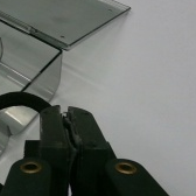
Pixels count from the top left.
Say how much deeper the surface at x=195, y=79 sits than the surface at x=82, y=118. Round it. 14 cm
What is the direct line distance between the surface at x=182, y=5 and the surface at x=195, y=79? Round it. 10 cm
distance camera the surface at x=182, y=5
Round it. 29 cm
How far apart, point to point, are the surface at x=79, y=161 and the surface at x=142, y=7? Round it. 24 cm
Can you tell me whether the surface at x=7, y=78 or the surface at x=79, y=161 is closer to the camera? the surface at x=79, y=161
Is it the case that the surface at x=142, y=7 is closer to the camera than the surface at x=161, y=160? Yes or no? no
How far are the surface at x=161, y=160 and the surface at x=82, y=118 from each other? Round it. 11 cm
